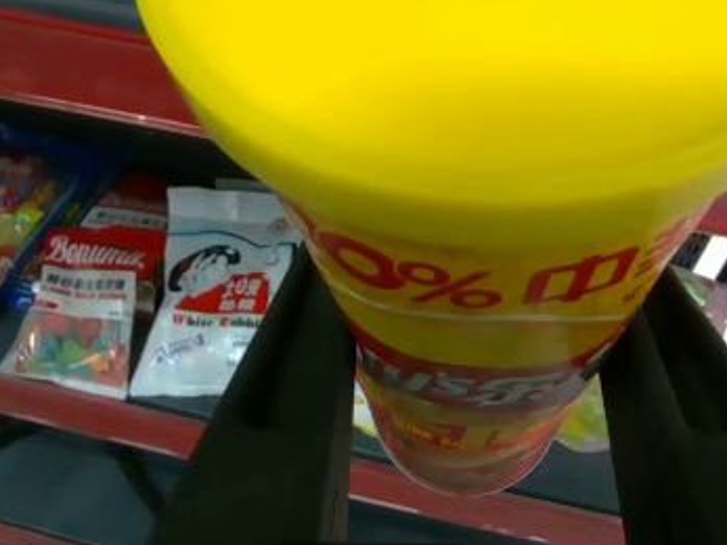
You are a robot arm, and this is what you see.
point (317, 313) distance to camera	10.1 centimetres
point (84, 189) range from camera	79.3 centimetres
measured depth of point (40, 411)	68.1 centimetres
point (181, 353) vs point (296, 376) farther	Point (181, 353)
